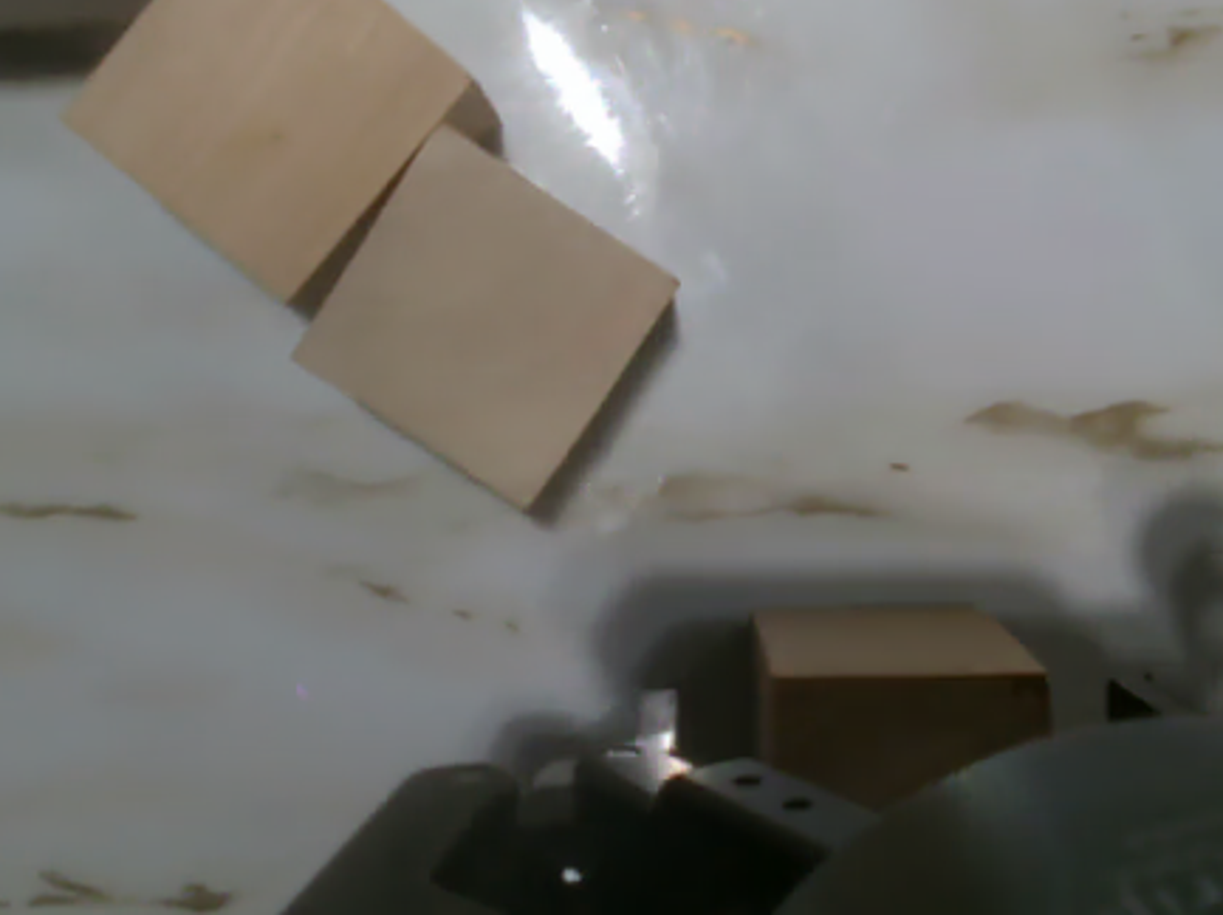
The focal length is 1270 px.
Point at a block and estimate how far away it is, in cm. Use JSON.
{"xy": [492, 309], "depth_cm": 21.5}
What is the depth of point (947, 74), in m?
0.265
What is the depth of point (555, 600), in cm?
26.8
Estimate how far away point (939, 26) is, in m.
0.264
